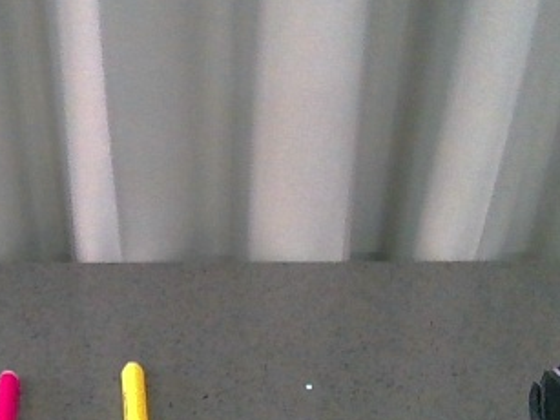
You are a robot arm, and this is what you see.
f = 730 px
> As seen in the photo, which lies farther from the camera: the point at column 256, row 276 or the point at column 217, row 419?
The point at column 256, row 276.
> As seen in the photo, which lies farther from the camera: the point at column 280, row 252 or the point at column 316, row 336?
The point at column 280, row 252.
> As seen in the photo, which lies farther from the camera: the point at column 51, row 371 or the point at column 174, row 198?
The point at column 174, row 198.
> Using depth, how far is the point at column 217, row 419 from the point at column 256, row 276?
182 mm.
> Would you say the point at column 124, row 123 sits under 300 mm away from the camera? Answer yes or no.
No.
